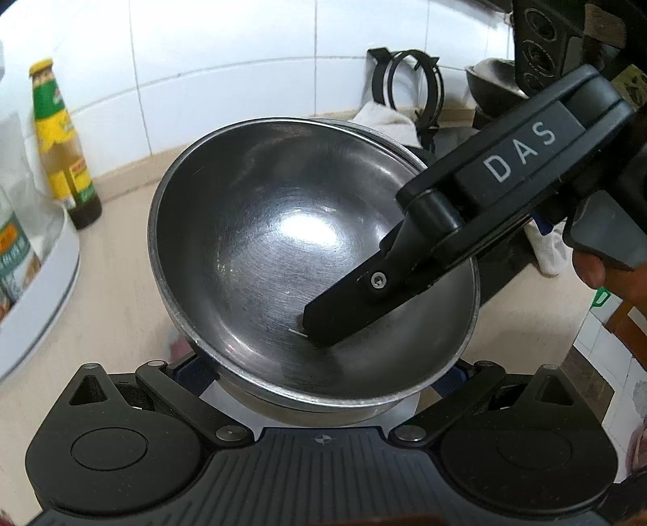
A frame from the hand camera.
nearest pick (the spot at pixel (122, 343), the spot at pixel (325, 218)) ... the spot at pixel (325, 218)
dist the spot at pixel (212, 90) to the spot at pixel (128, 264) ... 331 mm
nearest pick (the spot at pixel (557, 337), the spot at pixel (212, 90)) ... the spot at pixel (557, 337)
